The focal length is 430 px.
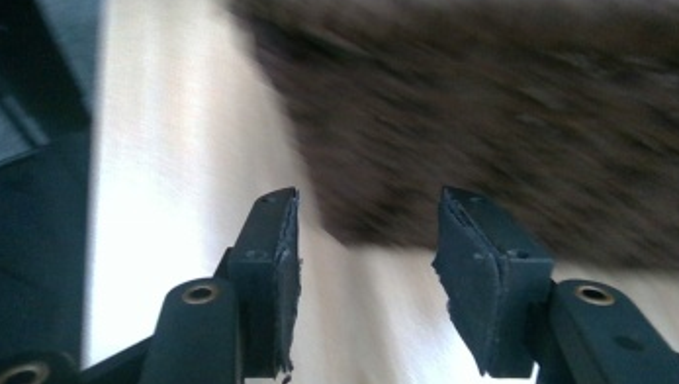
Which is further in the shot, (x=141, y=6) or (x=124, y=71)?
(x=141, y=6)

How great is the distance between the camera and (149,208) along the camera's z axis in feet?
0.601

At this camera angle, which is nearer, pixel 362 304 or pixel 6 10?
pixel 362 304

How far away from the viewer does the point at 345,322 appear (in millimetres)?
158

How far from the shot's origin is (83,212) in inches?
10.71

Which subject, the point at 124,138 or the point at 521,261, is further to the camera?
the point at 124,138

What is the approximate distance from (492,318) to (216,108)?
170 millimetres

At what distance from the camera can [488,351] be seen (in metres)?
0.075

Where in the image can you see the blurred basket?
(523, 89)

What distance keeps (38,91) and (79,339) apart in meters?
0.275

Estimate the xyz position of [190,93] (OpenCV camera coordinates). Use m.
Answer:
(-0.074, -0.049, 0.211)

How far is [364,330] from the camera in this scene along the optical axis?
156 mm

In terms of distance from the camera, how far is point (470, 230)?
0.268 ft

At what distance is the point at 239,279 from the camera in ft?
0.232

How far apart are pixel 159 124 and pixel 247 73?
0.050m

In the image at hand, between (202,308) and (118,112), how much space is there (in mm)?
178

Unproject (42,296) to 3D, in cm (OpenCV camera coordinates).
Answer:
(-16.7, 5.9, 23.4)

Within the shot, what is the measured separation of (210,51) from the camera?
222 mm
